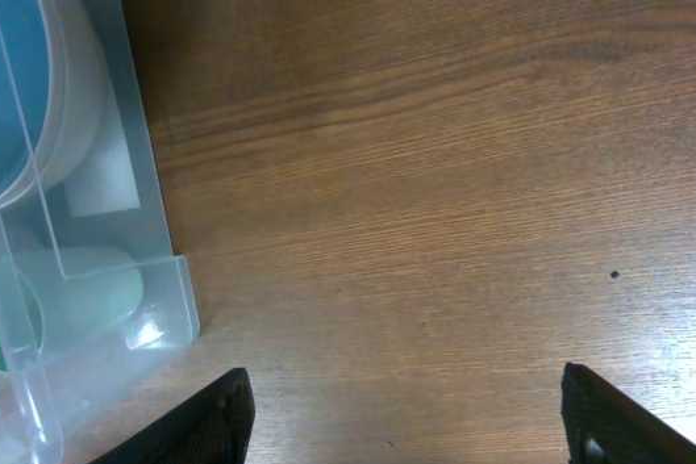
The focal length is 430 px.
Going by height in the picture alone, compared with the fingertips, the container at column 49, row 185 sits higher.
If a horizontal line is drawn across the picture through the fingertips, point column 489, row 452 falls below it.
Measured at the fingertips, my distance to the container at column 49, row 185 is 30.5 cm.
